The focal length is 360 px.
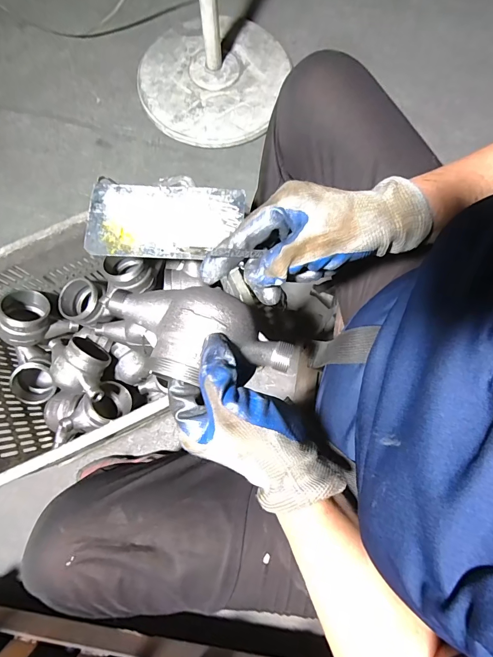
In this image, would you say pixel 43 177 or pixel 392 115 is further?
pixel 43 177

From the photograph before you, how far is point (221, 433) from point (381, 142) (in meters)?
0.34

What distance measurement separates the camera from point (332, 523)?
249 mm

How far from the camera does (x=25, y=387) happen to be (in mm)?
683

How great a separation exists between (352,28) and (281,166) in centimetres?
82.3

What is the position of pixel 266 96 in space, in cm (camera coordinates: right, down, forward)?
(5.0, -57.4, 89.0)

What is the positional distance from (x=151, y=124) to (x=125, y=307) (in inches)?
30.05

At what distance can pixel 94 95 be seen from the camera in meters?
0.91

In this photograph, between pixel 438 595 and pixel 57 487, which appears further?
pixel 57 487

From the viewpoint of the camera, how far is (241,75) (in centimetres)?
88.2

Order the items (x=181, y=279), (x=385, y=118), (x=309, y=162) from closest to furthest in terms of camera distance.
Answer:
(x=385, y=118)
(x=309, y=162)
(x=181, y=279)

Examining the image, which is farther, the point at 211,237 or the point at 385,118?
the point at 211,237

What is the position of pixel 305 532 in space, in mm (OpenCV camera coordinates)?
(41, 142, 255)

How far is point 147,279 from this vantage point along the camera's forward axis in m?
0.66

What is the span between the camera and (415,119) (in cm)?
93.7

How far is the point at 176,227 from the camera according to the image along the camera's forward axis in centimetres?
54.8

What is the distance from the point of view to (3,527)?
2.300 feet

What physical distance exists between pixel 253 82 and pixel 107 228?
61.1cm

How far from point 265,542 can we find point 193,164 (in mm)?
820

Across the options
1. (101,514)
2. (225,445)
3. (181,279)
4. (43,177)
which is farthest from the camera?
(43,177)

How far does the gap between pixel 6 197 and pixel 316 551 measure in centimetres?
96.9

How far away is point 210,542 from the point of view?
0.31 m

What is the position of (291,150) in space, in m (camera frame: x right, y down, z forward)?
(0.055, -0.220, 0.446)
